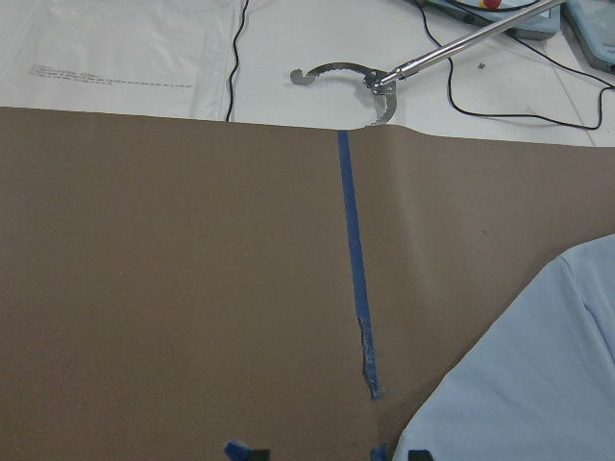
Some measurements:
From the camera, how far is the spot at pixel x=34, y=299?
~314 mm
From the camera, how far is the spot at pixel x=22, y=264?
~326 mm
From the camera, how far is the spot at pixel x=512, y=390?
~324 mm
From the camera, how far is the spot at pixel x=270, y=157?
~414 mm
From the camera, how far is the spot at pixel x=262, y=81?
~625 mm
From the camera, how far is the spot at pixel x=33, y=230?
~342 mm
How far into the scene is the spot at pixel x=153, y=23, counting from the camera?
~657 mm
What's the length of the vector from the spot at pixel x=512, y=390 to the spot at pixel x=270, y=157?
~275 mm
